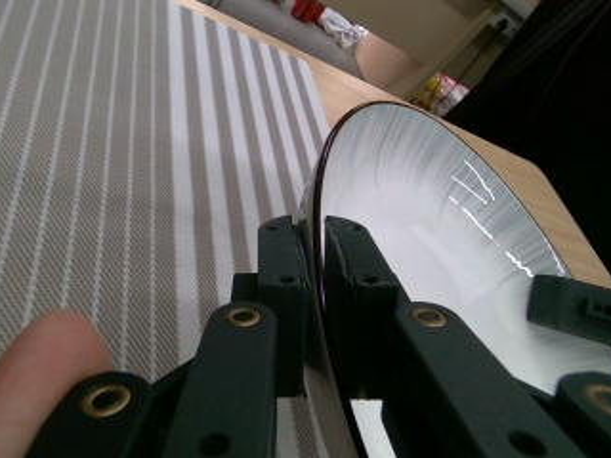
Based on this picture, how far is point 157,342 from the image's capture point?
0.182 meters

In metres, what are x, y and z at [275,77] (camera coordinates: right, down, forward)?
(-0.027, -0.137, 0.373)

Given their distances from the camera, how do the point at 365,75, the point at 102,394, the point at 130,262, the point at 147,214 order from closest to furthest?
the point at 102,394 < the point at 130,262 < the point at 147,214 < the point at 365,75

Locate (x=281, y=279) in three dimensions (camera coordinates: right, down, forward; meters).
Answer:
(-0.005, 0.010, 0.081)

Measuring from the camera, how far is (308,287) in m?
0.085

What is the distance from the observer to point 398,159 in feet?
0.620

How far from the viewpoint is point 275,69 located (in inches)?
15.02

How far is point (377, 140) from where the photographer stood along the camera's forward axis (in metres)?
0.179

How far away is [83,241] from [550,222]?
600 millimetres

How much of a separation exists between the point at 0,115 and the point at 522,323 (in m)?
0.271

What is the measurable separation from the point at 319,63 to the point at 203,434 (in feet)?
1.463

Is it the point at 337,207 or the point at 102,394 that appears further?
the point at 337,207

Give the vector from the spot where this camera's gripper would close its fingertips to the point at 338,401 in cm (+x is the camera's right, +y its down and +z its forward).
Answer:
(0.5, 2.3, -4.0)

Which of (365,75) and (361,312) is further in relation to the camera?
(365,75)

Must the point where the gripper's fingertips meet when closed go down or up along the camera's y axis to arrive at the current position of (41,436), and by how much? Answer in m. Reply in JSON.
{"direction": "down", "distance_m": 0.019}

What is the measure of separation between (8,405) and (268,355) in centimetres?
3.5

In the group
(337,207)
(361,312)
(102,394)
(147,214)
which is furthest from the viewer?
(147,214)

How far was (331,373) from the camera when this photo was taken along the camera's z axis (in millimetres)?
76

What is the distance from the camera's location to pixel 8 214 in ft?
0.564

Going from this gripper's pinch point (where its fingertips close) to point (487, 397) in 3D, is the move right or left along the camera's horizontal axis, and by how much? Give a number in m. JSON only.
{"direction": "right", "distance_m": 0.023}

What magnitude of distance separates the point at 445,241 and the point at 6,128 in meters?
0.221

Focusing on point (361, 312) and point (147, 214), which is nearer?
point (361, 312)

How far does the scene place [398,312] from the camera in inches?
2.89

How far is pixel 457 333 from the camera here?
68 millimetres

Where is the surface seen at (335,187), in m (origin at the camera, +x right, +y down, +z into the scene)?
(0.011, -0.016, 0.166)

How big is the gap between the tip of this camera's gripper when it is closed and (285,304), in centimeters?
3.7

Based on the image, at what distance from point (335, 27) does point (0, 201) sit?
8.072 feet
